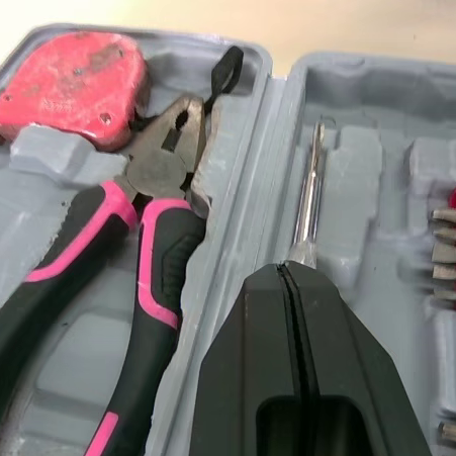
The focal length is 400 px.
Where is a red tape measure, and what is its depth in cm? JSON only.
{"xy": [69, 91], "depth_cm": 16.3}
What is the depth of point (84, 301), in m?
0.123
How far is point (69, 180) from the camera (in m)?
0.146
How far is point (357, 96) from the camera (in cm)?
16.5
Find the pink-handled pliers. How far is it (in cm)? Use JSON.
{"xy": [101, 254], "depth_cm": 12.8}
